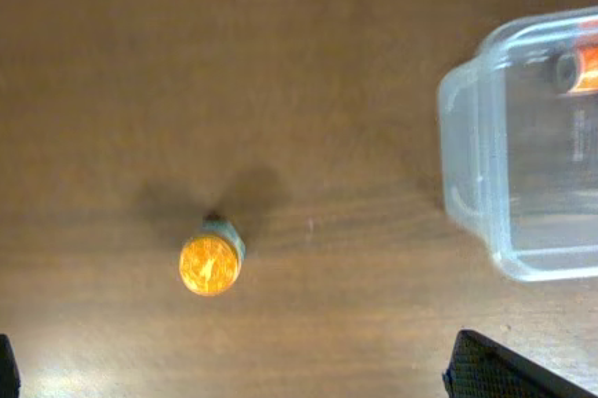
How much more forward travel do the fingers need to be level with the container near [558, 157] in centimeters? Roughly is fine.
Around 22 cm
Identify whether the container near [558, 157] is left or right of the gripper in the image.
Right
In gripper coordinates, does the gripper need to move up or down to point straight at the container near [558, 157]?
Down
